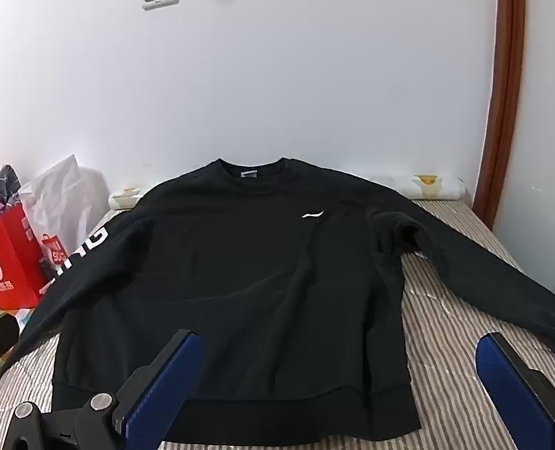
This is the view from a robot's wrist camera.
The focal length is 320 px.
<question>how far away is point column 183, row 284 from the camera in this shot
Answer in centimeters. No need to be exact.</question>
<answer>Around 51 cm.</answer>
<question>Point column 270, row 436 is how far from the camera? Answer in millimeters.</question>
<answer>283 mm from the camera.</answer>
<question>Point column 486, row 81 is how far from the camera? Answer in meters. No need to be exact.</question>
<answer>Around 0.62 m.</answer>
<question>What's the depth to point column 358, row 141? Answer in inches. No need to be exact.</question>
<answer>About 29 in from the camera.</answer>
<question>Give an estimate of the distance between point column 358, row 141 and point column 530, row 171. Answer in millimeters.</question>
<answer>Straight line: 415 mm.</answer>
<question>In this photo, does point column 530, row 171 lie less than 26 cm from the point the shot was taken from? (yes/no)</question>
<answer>No</answer>
